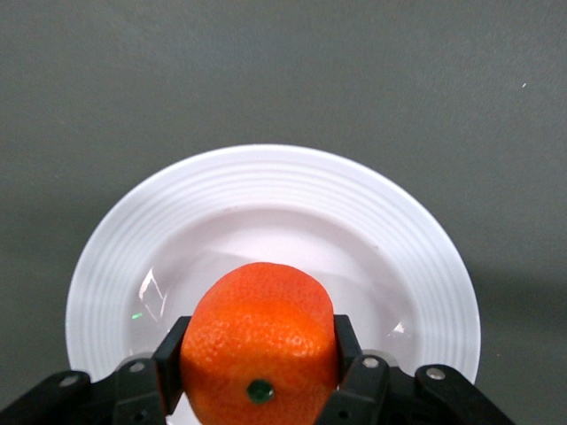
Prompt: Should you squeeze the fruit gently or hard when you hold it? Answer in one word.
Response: Gently

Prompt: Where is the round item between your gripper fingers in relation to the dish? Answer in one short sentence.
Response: It is over the plate.

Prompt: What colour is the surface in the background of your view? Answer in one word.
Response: Grey

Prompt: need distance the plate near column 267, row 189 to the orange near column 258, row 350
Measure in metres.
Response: 0.079

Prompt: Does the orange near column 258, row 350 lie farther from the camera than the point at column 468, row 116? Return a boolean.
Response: False

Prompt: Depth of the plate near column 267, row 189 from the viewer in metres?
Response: 0.170

